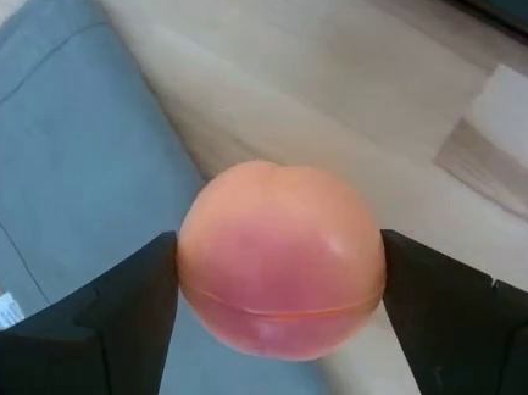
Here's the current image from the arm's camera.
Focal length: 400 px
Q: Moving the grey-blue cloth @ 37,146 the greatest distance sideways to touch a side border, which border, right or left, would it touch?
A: right
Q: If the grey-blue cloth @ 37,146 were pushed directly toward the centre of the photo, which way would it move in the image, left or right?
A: right
